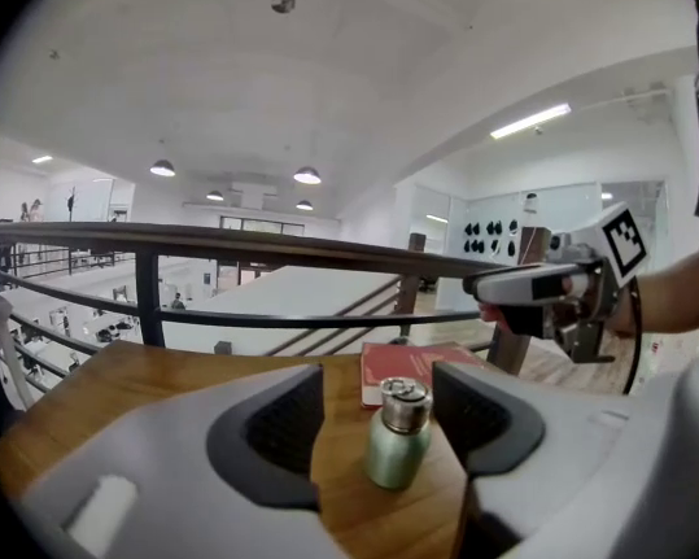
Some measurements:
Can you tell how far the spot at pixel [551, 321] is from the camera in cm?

13.8 cm

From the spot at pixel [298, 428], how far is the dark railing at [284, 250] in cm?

43.6 cm

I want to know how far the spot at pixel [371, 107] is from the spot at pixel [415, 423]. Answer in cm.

386.8 cm

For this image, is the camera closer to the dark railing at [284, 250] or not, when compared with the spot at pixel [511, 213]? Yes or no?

yes

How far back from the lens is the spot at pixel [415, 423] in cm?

15.6 cm

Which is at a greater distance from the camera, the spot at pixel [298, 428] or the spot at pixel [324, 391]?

the spot at pixel [324, 391]

